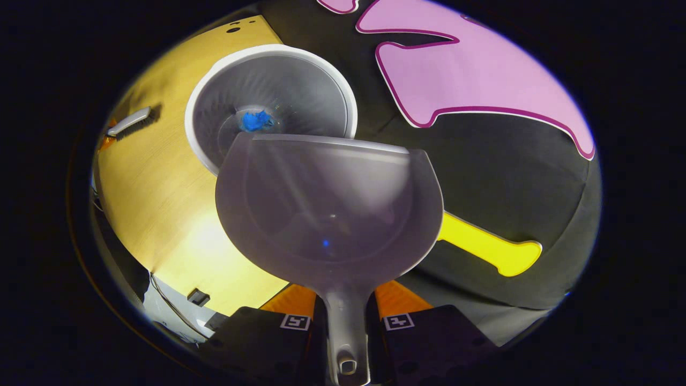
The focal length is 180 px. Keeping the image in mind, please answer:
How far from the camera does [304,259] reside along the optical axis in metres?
0.141

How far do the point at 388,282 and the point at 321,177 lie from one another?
0.124 meters

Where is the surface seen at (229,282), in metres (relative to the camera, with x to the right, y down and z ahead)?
(-0.363, 0.306, 0.386)

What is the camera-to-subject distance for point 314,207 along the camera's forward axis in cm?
16.8

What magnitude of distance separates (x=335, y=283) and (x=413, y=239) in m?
0.085

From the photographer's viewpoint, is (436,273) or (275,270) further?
(436,273)

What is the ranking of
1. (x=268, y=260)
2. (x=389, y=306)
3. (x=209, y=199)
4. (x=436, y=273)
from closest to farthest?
1. (x=389, y=306)
2. (x=268, y=260)
3. (x=209, y=199)
4. (x=436, y=273)

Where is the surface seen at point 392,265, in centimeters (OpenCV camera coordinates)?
(4.1, 6.5, 13.0)

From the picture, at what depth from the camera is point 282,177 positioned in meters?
0.160

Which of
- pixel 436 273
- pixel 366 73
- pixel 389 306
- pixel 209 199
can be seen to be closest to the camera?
pixel 389 306

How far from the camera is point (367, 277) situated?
0.118 meters

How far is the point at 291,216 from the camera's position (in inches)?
6.30

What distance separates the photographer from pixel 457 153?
19.4 cm

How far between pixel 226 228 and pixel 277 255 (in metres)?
0.050

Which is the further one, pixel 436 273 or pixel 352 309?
pixel 436 273

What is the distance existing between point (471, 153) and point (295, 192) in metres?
0.227

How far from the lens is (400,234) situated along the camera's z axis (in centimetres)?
16.2

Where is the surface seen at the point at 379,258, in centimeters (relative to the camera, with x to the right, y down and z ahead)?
(3.2, 6.3, 14.6)

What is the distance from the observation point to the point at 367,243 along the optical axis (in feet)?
0.526

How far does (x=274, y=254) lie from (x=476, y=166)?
26.7 centimetres

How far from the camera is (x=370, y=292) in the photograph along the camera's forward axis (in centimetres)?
10.0

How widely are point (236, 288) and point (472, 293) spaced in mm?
802

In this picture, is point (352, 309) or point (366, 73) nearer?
point (352, 309)
